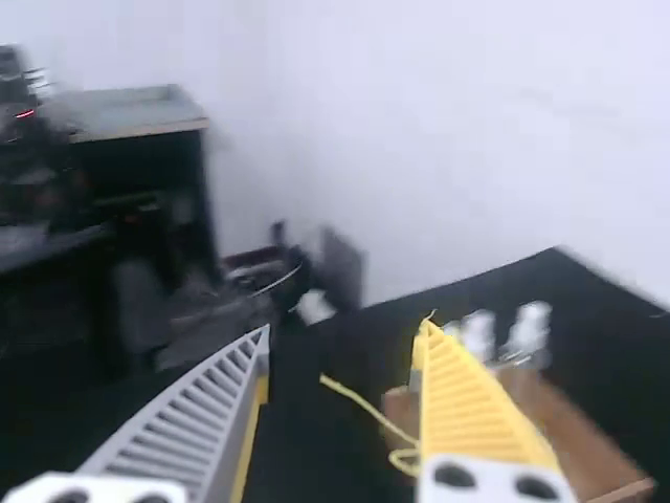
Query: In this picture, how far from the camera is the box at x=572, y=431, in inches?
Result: ~18.7 in
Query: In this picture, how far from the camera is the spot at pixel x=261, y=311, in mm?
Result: ~1505 mm
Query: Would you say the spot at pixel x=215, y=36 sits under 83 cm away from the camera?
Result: nope
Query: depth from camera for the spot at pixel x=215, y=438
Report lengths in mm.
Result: ~85 mm
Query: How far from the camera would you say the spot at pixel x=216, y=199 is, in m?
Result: ~1.741 m
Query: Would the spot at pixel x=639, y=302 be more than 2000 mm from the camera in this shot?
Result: nope
